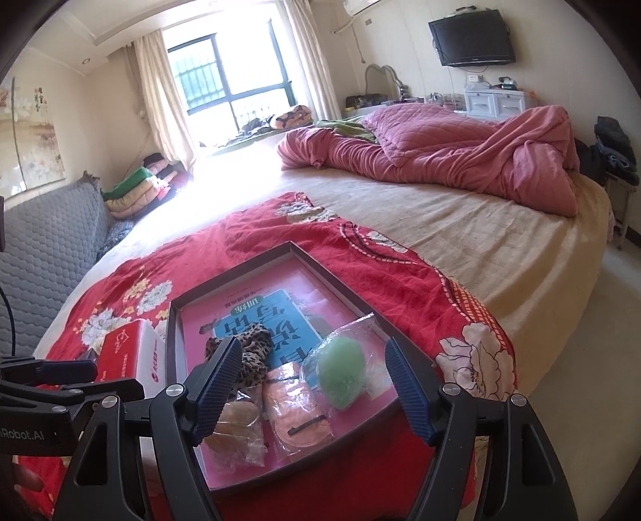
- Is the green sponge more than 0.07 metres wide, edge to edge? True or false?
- False
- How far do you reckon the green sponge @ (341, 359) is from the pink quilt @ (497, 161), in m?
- 0.559 metres
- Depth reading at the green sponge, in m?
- 0.188 metres
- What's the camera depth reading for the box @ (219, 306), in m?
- 0.348 metres
